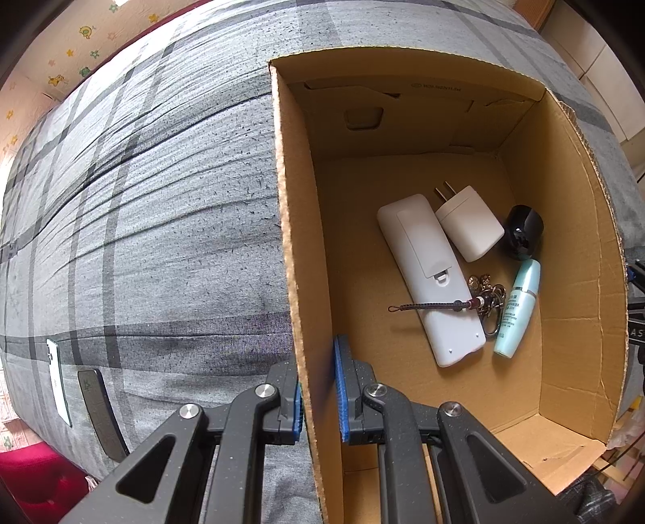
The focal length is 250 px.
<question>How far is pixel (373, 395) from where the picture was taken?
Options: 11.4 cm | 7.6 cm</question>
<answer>7.6 cm</answer>
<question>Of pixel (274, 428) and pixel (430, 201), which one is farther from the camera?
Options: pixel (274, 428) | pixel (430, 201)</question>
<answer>pixel (430, 201)</answer>
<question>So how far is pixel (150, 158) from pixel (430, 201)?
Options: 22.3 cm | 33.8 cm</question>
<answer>33.8 cm</answer>
